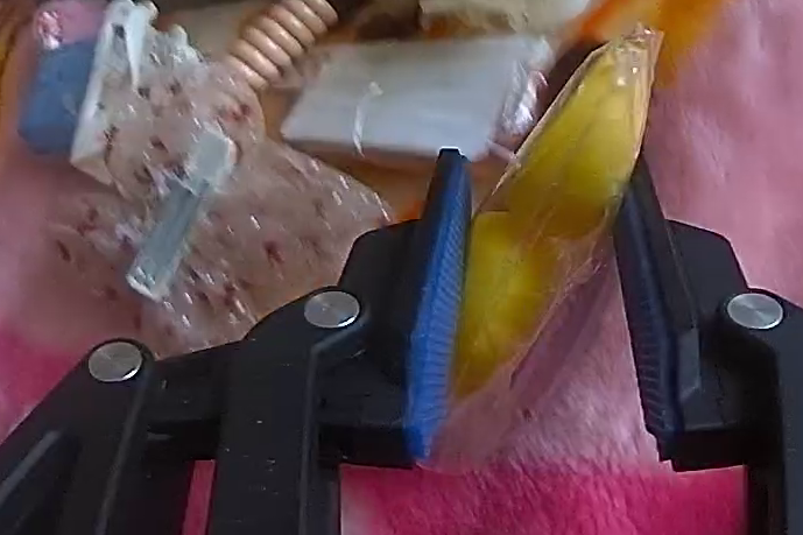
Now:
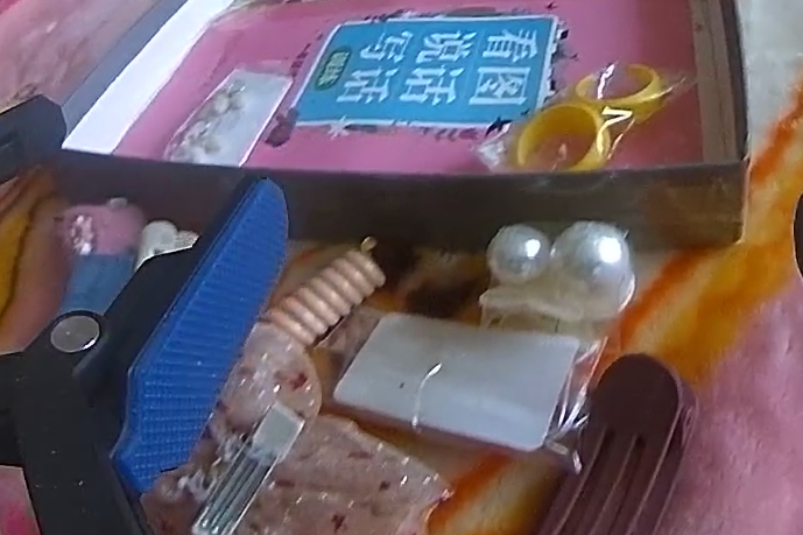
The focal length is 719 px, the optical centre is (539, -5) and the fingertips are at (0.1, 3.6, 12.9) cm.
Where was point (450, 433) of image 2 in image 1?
[393, 149]
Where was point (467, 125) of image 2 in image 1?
out of view
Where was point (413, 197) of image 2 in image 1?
out of view
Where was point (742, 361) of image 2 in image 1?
[710, 57]
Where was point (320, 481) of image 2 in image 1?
[251, 206]
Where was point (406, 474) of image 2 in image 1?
[340, 191]
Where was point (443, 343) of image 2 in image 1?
[388, 61]
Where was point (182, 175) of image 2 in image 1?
out of view
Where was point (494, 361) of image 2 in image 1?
[438, 70]
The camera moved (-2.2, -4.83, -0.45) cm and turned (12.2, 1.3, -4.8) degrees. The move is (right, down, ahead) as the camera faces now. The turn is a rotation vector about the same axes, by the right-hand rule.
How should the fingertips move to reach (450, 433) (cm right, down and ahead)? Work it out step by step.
Same point in image 1: (393, 149)
Lens distortion: too large to triangulate
Estimated depth: about 17.1 cm
Right of the camera: about -2.5 cm
Down from the camera: about 12.1 cm
From the fingertips = (right, down, depth) - fingertips = (-2.5, 12.1, 17.1) - (0.1, 3.6, 12.9) = (-2.6, 8.5, 4.2) cm
Between the fingers? no
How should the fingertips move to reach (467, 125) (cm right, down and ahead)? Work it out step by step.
Same point in image 1: out of view, so can't triangulate
Estimated depth: about 30.2 cm
Right of the camera = (x - centre x) * depth / focal length = (467 - 539) * 30.2 / 719 = -3.0 cm
Down from the camera = (y - centre y) * depth / focal length = (125 - (-5)) * 30.2 / 719 = 5.5 cm
From the fingertips = (right, down, depth) - fingertips = (-3.0, 5.5, 30.2) - (0.1, 3.6, 12.9) = (-3.1, 1.9, 17.3) cm
Between the fingers? no
